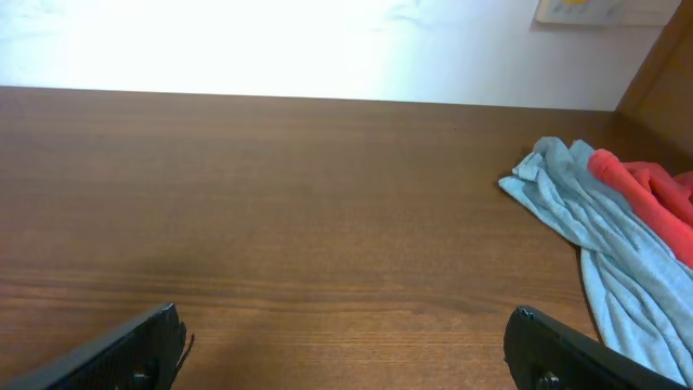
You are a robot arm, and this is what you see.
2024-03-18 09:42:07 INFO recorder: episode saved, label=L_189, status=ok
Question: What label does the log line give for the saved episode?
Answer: The label in the log line is L_189.

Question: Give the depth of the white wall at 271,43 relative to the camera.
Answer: Approx. 21.8 inches

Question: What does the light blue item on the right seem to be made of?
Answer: It seems to be made of soft fabric.

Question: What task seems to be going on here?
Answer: It looks like a robot or hand-held gripper is about to handle some cloths, though the exact task isn't clear.

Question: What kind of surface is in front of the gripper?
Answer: It is a flat brown surface with a wood grain, set against a wall.

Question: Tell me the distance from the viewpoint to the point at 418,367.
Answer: Approx. 9.6 inches

